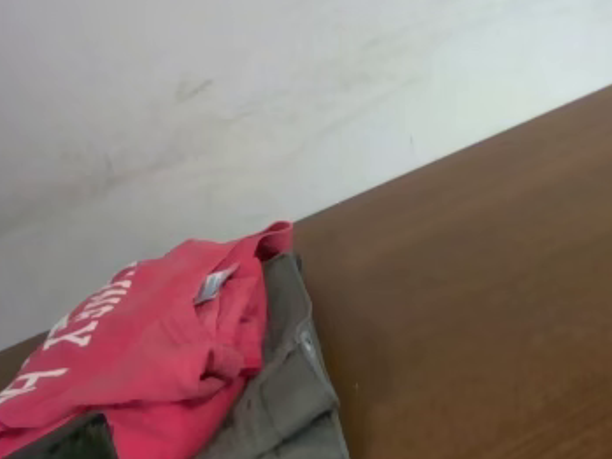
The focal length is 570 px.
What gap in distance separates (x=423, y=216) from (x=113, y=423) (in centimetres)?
31.8

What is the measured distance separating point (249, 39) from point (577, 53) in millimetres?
351

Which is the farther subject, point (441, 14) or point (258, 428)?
point (441, 14)

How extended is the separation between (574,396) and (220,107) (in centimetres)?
43.3

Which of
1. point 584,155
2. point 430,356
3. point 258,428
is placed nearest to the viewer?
point 258,428

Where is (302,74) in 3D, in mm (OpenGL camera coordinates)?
(-1, 155, -580)

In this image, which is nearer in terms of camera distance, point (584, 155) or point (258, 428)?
point (258, 428)

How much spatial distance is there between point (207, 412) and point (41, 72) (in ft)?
1.26

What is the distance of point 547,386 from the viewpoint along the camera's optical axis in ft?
0.98

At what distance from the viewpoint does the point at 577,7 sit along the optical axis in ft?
1.87

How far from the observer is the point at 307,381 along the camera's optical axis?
31.2 cm

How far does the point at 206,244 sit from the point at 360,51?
0.25 metres

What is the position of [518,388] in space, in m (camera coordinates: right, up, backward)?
(0.120, -0.090, -0.307)

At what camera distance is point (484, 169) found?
1.830ft

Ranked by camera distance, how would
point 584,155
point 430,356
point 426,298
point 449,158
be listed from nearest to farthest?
1. point 430,356
2. point 426,298
3. point 584,155
4. point 449,158

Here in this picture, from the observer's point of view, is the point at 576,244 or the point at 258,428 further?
the point at 576,244

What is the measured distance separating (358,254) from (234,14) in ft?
0.83

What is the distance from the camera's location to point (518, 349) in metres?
0.33

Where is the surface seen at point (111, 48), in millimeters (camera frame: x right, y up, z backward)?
(-175, 167, -559)

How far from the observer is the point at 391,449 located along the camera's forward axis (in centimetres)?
31.2

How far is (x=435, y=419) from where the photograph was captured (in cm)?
31.6

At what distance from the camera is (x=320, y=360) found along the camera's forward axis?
33.6 centimetres

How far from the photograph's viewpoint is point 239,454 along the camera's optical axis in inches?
11.79
